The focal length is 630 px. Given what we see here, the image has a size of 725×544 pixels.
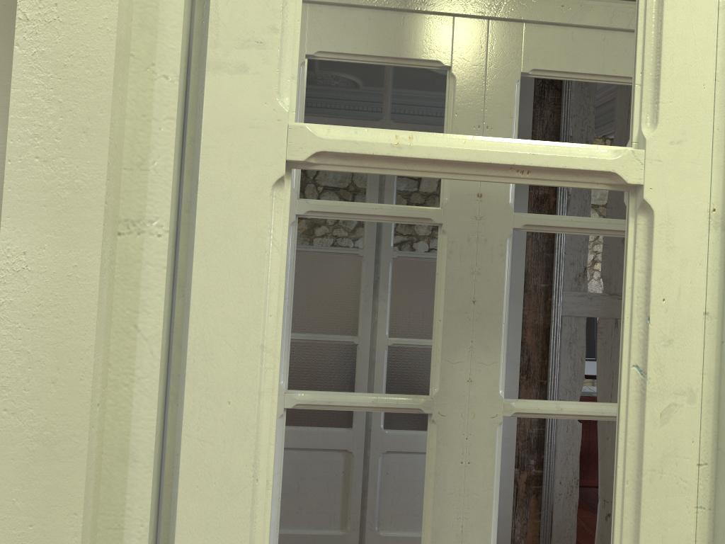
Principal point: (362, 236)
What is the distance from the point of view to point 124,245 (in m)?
0.56

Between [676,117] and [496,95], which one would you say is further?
[496,95]

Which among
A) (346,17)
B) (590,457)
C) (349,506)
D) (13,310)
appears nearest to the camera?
(13,310)

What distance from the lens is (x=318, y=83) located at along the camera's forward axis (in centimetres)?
296

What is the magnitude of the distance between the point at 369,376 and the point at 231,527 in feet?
8.01

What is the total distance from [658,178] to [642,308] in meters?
0.13

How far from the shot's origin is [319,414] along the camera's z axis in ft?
9.61

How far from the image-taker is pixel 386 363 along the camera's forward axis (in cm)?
296

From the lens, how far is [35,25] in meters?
0.52

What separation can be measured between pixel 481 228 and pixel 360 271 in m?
1.54

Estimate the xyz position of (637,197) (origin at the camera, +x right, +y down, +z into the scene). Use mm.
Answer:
(266, -38, 606)

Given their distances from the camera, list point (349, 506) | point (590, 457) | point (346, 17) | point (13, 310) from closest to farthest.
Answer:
point (13, 310) → point (346, 17) → point (349, 506) → point (590, 457)

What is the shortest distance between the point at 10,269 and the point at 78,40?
20cm

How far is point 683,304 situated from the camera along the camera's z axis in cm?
60

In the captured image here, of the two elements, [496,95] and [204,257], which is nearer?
[204,257]

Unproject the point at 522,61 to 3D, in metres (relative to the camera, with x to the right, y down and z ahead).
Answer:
(0.37, -0.41, 1.47)

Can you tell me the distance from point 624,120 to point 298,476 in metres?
2.32

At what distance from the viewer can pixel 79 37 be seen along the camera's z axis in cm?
52

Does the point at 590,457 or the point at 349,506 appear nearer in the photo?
the point at 349,506

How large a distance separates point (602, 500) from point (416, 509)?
0.91 metres

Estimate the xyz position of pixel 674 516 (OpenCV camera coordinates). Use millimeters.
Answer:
(294, 263, 591)

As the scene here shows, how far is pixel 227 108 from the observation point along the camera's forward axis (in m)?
0.57

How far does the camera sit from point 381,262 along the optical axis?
116 inches
